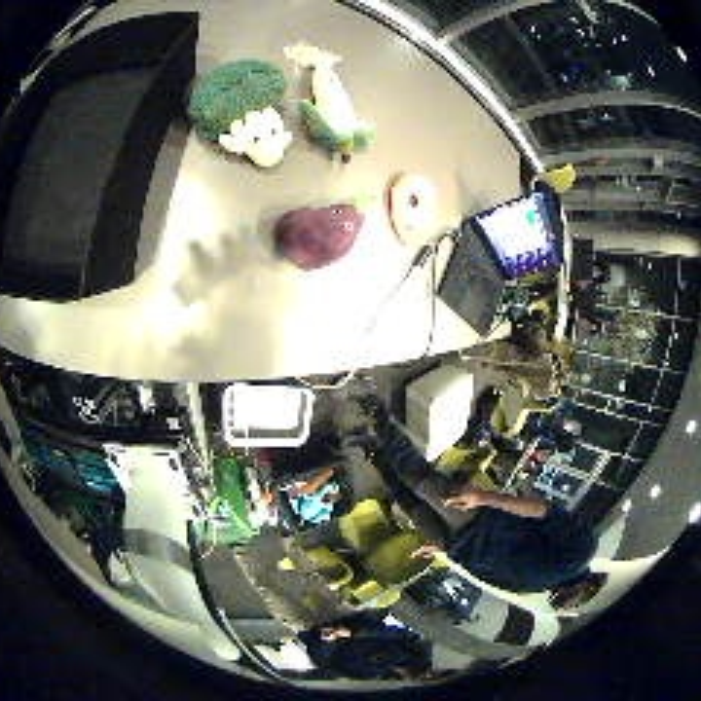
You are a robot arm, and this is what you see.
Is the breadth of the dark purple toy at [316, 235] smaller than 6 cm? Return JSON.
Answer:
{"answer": false}
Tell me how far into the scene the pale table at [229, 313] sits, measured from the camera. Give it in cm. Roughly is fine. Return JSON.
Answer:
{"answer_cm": 30}
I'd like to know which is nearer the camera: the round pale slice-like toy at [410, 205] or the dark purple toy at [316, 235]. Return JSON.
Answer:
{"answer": "dark purple toy"}
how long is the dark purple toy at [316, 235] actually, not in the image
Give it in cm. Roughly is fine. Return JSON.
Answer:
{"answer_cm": 12}
